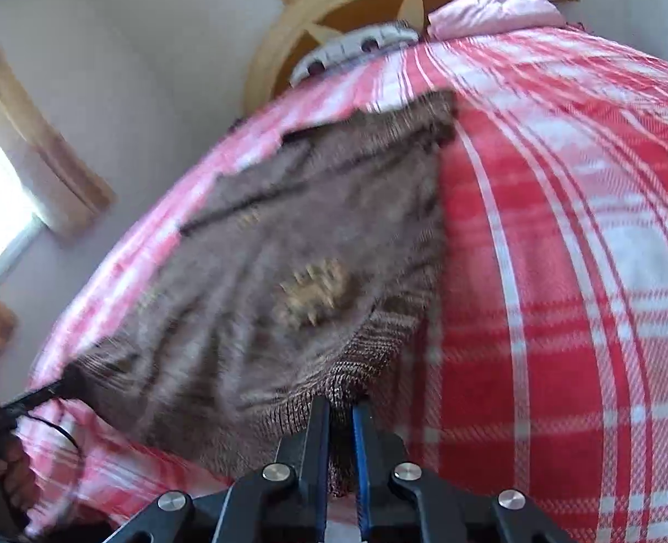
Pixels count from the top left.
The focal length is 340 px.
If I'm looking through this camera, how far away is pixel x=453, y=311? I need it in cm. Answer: 15.9
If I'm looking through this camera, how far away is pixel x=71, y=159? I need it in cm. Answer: 129.8
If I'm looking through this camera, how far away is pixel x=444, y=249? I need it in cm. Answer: 18.7
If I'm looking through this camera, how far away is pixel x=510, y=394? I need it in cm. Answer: 12.1
